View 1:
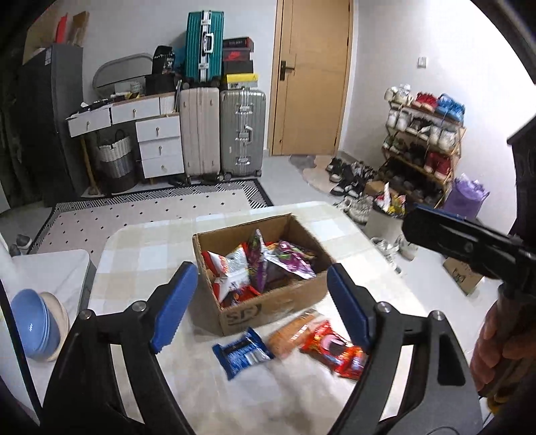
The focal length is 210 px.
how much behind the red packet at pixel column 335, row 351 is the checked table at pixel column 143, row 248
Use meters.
0.211 m
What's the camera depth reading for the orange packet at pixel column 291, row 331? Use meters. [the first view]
0.400 m
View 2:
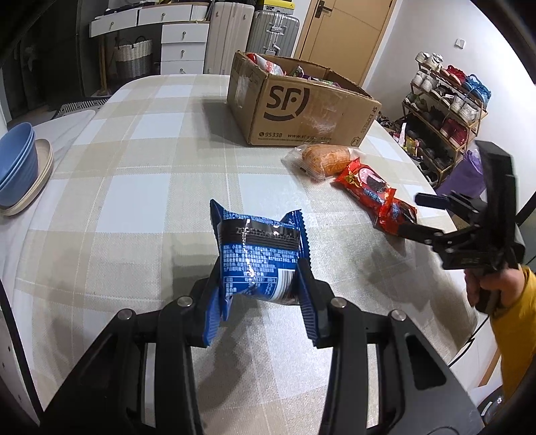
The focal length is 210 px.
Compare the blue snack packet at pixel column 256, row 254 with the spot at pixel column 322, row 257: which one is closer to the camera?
the blue snack packet at pixel column 256, row 254
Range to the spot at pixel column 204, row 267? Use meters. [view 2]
0.191 m
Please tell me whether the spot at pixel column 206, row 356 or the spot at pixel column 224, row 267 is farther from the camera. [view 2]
the spot at pixel column 206, row 356
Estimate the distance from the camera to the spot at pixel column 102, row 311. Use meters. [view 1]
0.370 m
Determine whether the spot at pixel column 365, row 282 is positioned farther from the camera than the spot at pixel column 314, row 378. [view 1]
yes
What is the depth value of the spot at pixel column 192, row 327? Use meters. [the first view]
0.421 m
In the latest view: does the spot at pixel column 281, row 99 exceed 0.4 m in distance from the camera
no
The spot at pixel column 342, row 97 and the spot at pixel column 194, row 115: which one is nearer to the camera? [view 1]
the spot at pixel column 194, row 115
